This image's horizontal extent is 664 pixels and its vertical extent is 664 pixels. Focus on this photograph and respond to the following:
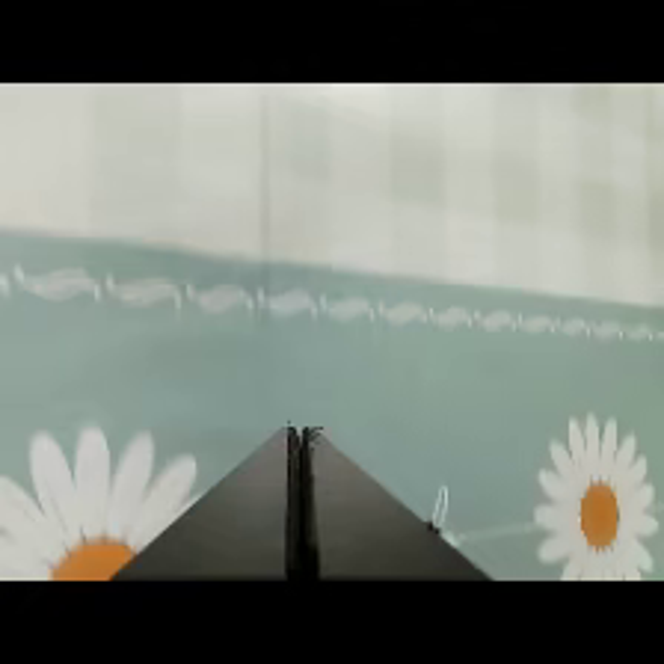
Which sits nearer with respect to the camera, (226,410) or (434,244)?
(226,410)

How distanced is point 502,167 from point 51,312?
27.8 cm

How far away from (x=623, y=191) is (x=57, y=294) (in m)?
0.391

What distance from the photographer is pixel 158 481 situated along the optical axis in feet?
0.970

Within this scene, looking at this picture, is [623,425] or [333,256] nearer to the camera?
[333,256]

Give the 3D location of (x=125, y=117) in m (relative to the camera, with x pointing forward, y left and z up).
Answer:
(0.298, 0.077, 0.095)

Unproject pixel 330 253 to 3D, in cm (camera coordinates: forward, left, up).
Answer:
(35.2, -1.0, 4.5)

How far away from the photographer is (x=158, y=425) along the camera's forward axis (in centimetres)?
29.8

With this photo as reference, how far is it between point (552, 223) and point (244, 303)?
227mm

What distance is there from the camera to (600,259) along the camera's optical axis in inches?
18.50

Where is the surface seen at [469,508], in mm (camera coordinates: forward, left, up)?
(386, -87, -89)

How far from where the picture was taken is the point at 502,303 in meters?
0.416

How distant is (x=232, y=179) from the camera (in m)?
0.325

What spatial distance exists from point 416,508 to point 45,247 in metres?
0.219

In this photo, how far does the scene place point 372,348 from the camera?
0.361 m

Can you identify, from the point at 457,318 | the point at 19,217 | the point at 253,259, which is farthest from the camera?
the point at 457,318

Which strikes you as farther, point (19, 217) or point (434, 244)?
point (434, 244)

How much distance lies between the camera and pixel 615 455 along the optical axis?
1.501ft

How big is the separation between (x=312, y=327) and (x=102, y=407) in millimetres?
108

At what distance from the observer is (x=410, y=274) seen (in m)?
0.380

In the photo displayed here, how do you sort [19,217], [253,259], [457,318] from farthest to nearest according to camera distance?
[457,318] > [253,259] > [19,217]

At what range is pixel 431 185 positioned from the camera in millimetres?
392

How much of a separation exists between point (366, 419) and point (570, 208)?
214mm
